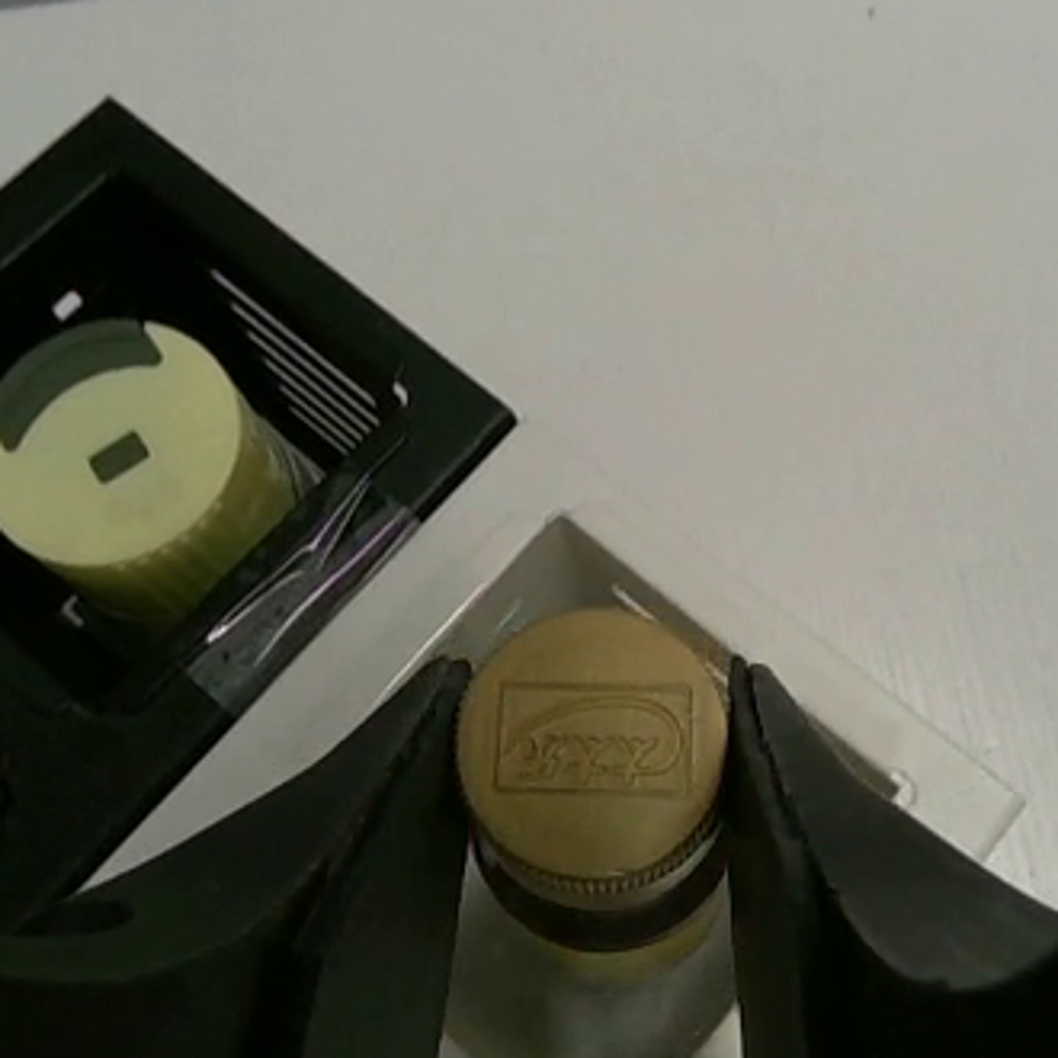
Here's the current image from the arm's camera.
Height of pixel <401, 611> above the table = 12.9 cm
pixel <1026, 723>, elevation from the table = 0.0 cm
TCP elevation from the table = 18.3 cm
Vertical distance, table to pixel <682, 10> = 0.0 cm
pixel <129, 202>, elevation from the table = 12.3 cm
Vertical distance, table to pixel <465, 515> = 12.9 cm
